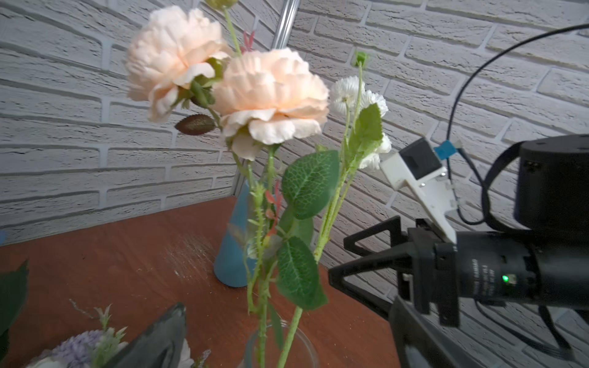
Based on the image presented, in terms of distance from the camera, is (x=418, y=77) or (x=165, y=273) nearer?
(x=165, y=273)

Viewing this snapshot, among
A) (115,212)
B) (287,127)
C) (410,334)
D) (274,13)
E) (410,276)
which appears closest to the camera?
(410,334)

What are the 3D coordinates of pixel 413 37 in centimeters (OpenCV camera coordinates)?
(29.8, -34.5, 49.4)

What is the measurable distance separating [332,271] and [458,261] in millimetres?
108

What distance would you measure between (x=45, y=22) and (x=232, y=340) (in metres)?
0.549

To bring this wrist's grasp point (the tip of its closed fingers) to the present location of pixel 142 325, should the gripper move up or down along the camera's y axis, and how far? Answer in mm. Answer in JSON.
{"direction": "down", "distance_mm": 150}

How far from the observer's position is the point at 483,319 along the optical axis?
1.661 feet

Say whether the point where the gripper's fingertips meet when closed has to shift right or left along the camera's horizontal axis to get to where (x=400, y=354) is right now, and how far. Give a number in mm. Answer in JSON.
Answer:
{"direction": "right", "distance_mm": 47}

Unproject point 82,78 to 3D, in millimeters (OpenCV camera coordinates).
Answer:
(-364, -187, 364)

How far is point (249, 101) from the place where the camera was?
10.7 centimetres

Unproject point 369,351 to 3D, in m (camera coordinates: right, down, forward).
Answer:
(0.176, 0.326, 0.451)

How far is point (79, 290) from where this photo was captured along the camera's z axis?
341 millimetres

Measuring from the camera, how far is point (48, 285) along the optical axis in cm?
33.0

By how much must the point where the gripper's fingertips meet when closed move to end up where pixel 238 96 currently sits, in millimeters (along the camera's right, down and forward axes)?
(-26, -98, 14)

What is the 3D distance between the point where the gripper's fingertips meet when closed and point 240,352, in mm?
340

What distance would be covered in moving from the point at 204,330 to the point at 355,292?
0.306 meters

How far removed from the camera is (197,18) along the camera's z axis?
0.429 ft

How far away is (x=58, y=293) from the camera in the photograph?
0.325 m

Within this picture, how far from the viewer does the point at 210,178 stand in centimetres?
71.8

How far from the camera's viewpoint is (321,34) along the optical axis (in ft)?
1.983

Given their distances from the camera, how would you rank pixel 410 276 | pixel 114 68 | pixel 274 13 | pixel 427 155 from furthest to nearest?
pixel 274 13
pixel 114 68
pixel 427 155
pixel 410 276

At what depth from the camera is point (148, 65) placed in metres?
0.124

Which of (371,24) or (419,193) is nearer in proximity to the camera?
(419,193)

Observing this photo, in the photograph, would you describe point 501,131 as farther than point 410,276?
Yes

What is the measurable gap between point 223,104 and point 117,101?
0.452 m

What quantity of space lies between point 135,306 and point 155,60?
0.388 metres

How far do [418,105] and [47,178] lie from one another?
80.0 cm
